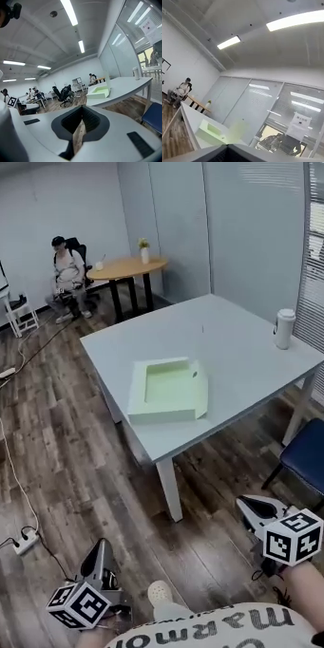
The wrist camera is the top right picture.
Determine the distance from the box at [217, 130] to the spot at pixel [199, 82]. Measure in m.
3.43 metres

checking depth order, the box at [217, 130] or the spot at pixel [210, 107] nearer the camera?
the box at [217, 130]

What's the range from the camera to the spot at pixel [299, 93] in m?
1.84 metres

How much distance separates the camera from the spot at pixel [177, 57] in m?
2.99 metres

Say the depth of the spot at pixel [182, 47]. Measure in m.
3.13 metres

